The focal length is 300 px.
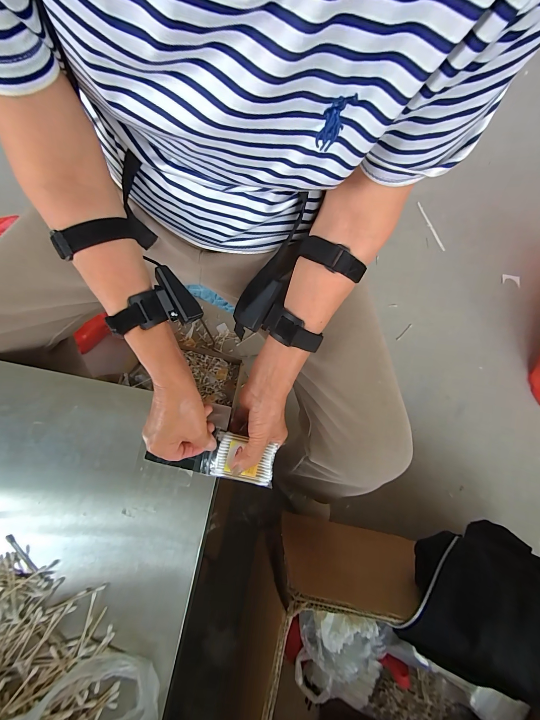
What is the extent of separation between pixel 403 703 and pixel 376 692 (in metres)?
0.056

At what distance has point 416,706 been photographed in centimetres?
62.8

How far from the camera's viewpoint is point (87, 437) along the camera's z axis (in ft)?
1.341

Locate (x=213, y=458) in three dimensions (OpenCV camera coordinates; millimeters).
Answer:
(-76, 133, 397)

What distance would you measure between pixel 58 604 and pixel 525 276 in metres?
1.424

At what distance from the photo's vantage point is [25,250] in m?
0.392

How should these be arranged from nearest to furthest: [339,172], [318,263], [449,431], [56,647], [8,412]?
1. [339,172]
2. [318,263]
3. [56,647]
4. [8,412]
5. [449,431]

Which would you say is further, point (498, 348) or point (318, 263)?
point (498, 348)

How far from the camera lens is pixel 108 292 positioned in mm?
294

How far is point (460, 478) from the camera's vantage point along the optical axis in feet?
2.838

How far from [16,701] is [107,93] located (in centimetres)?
59.7

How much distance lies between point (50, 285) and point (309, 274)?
352 mm

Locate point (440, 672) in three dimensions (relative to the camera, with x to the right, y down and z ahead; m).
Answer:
(0.328, 0.603, 0.570)

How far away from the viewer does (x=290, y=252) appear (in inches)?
13.93

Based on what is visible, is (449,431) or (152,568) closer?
(152,568)

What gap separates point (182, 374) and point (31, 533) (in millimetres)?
302

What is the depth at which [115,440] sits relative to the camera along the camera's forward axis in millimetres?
407

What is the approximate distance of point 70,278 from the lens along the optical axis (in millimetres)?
415

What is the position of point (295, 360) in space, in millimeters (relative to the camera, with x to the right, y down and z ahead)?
(30, 0, 350)

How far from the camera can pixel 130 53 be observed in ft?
0.535

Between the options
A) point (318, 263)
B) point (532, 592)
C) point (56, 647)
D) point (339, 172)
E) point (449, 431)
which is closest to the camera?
point (339, 172)

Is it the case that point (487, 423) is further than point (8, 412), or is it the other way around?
point (487, 423)

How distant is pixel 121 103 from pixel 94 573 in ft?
1.619
